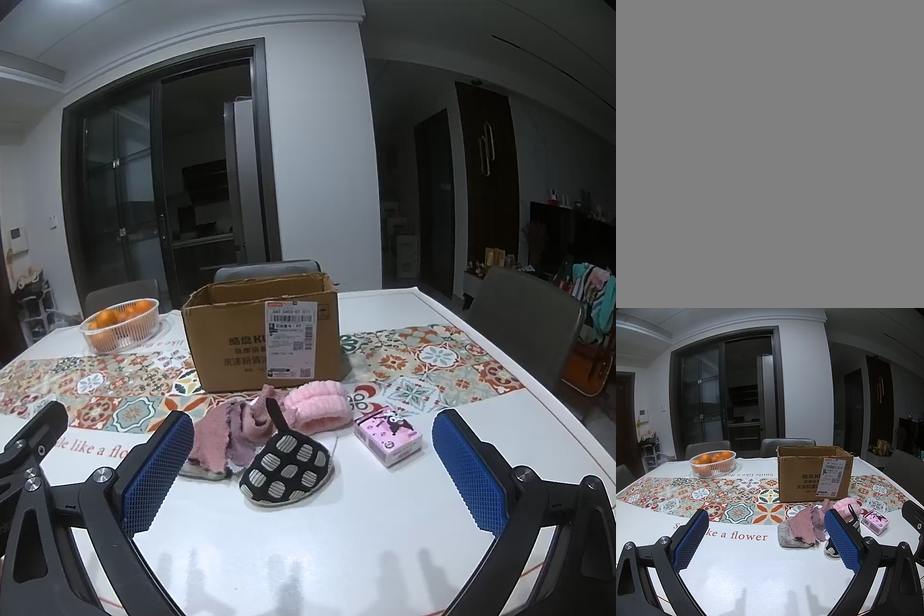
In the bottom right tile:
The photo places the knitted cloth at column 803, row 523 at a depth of 31 cm.
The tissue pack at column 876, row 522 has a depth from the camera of 28 cm.
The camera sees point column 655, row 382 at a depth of 147 cm.
